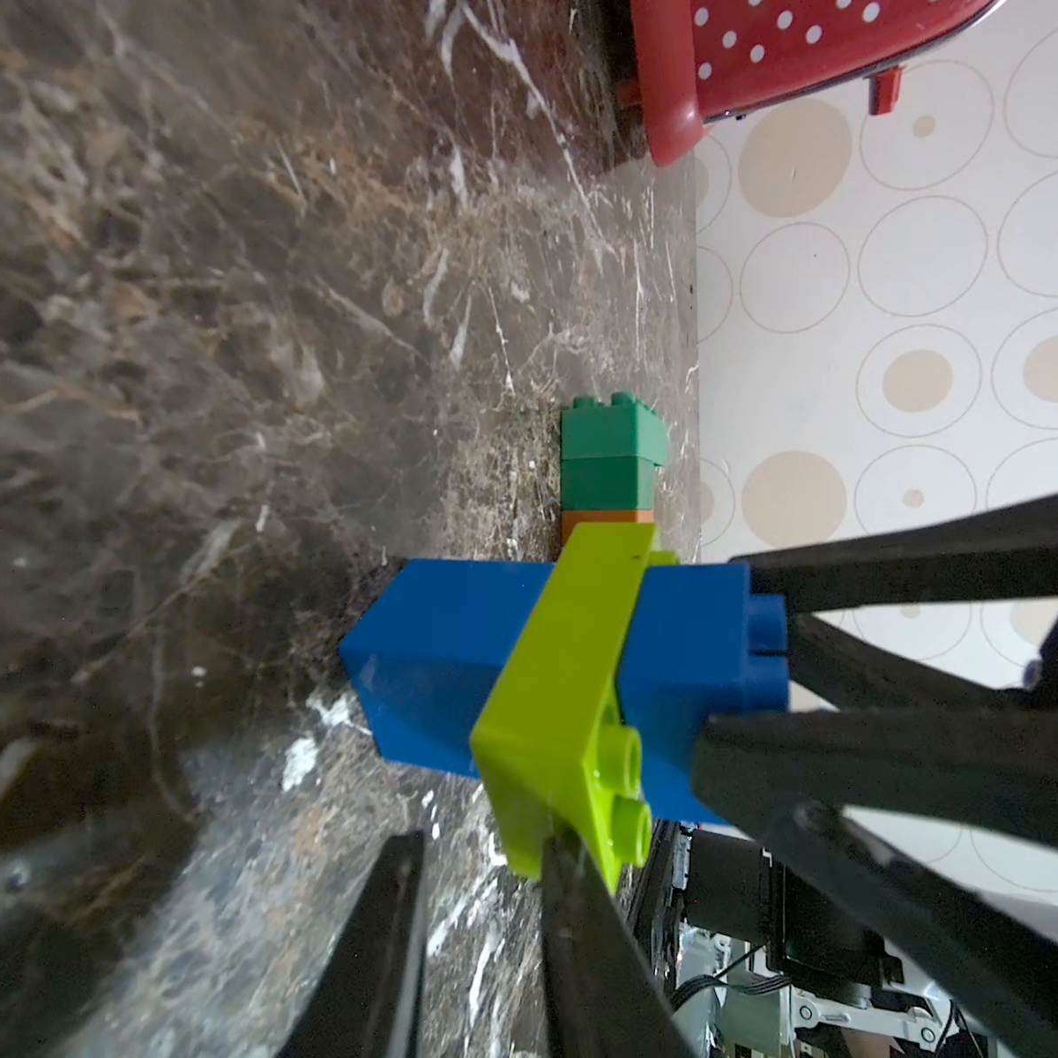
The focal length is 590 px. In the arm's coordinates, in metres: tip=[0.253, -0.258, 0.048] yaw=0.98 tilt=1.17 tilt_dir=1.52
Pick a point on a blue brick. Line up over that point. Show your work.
Blue brick: pixel (427, 648)
Spot straight below the gripper: (295, 816)
Error right in the image: about 0.012 m
Error up in the image: about 0.030 m
Image right, in the arm's axes = (cos(yaw), sin(yaw)) = (cos(0.98), sin(0.98)) = (0.557, 0.830)
Image up, in the arm's axes = (-sin(yaw), cos(yaw)) = (-0.830, 0.557)
Move = error right * image right + error up * image up = 0.012 * (0.557, 0.830) + 0.030 * (-0.830, 0.557) = (-0.018, 0.027) m
Goal = tip + move = (0.253, -0.258) + (-0.018, 0.027) = (0.235, -0.231) m
Length of the move = sqrt((-0.018)^2 + 0.027^2) = 0.032 m
Already lined up (within 0.02 m)? 0.032 >= 0.02, so no
